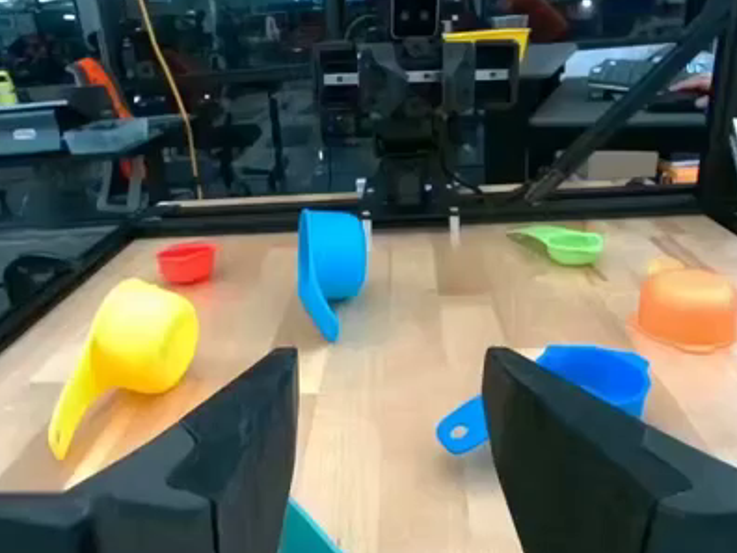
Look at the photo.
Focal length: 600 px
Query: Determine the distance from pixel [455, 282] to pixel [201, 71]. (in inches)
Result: 124
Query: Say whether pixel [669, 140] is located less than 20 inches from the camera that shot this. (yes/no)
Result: no
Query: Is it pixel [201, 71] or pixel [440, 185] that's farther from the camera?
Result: pixel [201, 71]
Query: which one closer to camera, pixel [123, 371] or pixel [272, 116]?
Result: pixel [123, 371]
